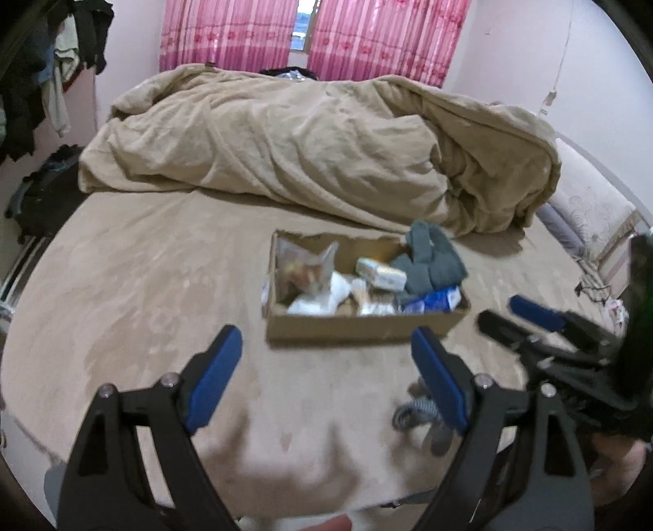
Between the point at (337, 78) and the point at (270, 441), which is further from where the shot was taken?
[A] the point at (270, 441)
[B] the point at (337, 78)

[B] the point at (337, 78)

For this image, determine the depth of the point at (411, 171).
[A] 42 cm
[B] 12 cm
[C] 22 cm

[A] 42 cm

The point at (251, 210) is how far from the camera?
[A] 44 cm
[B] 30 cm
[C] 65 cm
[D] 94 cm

[A] 44 cm

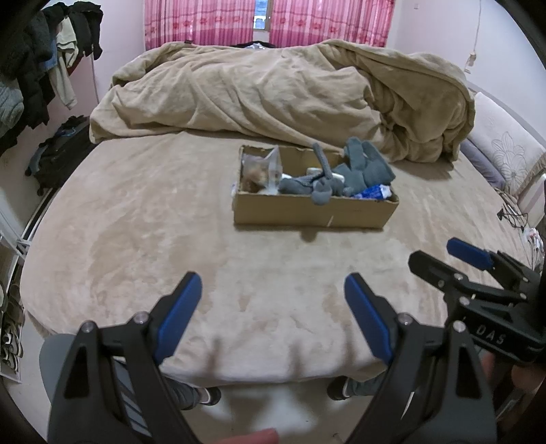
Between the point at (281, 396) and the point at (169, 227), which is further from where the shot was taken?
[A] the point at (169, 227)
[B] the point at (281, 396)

[B] the point at (281, 396)

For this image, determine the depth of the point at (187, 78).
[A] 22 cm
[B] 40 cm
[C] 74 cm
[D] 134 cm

[B] 40 cm

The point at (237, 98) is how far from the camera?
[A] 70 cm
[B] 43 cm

[B] 43 cm

